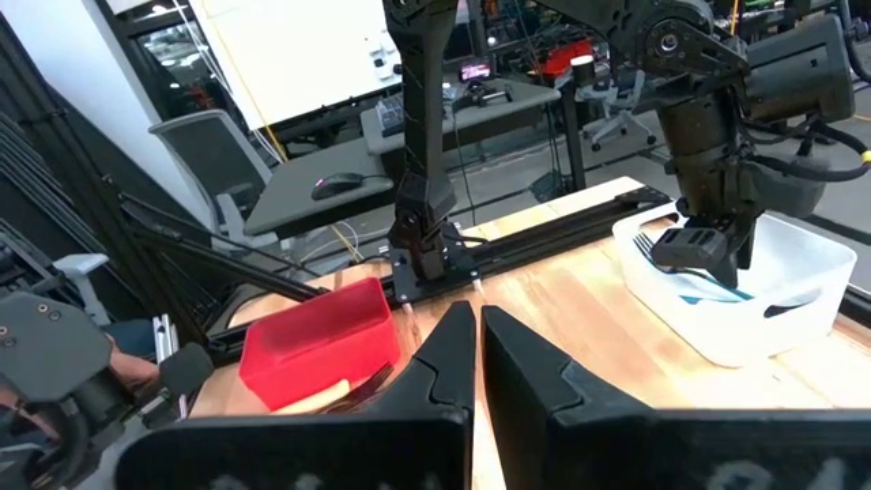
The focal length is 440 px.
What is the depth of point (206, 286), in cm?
272.2
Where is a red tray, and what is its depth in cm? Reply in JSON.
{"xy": [346, 347], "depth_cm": 50.8}
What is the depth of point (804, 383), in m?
0.379
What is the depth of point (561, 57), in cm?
244.6
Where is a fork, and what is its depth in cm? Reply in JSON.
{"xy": [745, 297], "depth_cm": 40.6}
